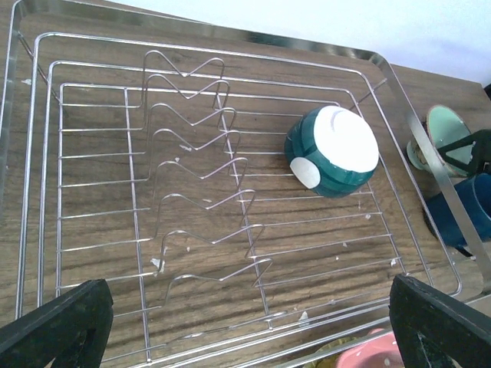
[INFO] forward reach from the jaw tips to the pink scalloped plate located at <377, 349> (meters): 0.127
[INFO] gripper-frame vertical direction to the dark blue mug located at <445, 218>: down
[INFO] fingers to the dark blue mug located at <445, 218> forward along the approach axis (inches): 11.2
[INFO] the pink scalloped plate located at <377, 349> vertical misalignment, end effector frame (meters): 0.197 down
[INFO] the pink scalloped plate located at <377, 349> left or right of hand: right
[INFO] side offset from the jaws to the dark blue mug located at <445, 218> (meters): 0.272 right
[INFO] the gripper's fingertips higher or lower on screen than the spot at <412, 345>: higher
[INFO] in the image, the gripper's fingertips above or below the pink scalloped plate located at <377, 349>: above
